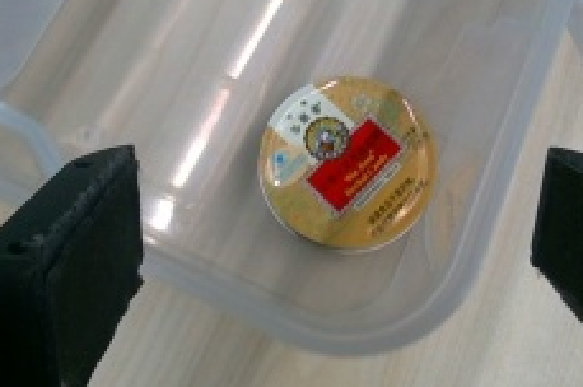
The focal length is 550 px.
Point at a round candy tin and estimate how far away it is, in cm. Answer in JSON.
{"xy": [347, 151], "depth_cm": 21.8}
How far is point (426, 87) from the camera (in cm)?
25.2
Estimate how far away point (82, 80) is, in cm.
26.2
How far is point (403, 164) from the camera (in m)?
0.21
